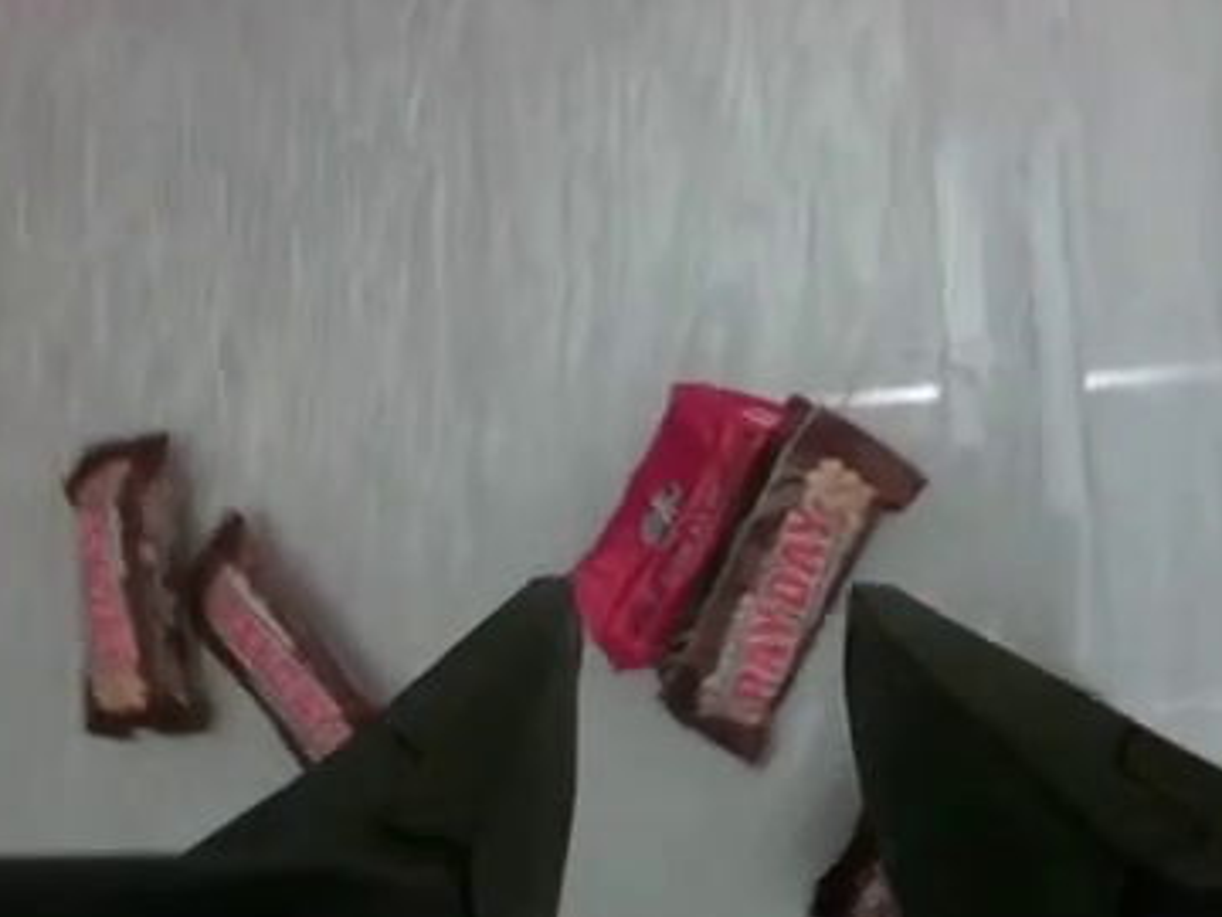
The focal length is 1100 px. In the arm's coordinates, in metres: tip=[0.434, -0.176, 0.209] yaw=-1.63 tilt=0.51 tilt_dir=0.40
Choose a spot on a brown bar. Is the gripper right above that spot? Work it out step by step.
Brown bar: at (748, 562)
Where the gripper would land: (825, 576)
Gap right in the image ≈ -0.019 m
Gap up in the image ≈ 0.004 m
Image right, in the arm's axes = (cos(yaw), sin(yaw)) = (cos(-1.63), sin(-1.63)) = (-0.059, -0.998)
Image up, in the arm's axes = (-sin(yaw), cos(yaw)) = (0.998, -0.059)
Move = gap right × image right + gap up × image up = -0.019 × (-0.059, -0.998) + 0.004 × (0.998, -0.059) = (0.005, 0.019) m
Target = tip + move = (0.434, -0.176) + (0.005, 0.019) = (0.439, -0.157) m
Length of the move = √(0.005² + 0.019²) = 0.01965 m
Lined up (within 0.02 m)? 0.01965 < 0.02, so yes
